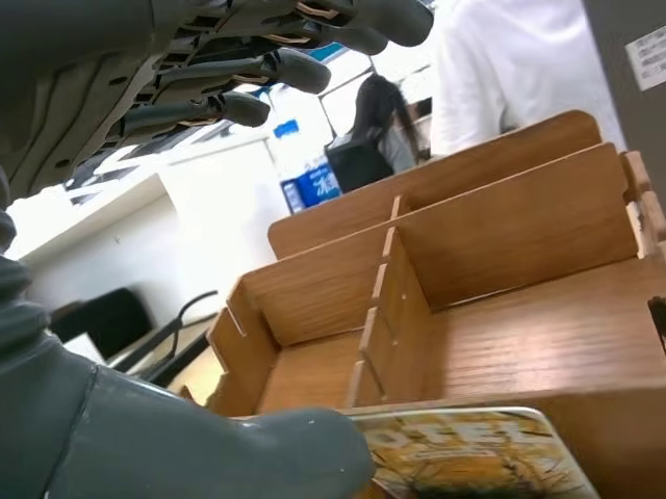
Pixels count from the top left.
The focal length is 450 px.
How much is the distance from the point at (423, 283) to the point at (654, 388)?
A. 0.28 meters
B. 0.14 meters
B
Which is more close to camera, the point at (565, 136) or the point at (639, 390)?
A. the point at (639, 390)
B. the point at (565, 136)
A
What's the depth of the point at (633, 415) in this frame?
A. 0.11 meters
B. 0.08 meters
A
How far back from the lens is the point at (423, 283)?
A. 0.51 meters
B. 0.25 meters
B
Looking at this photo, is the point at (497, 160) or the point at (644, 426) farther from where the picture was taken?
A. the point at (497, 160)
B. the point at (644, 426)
A
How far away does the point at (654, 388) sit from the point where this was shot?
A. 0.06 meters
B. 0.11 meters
B
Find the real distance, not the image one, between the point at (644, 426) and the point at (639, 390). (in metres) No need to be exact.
0.01 meters
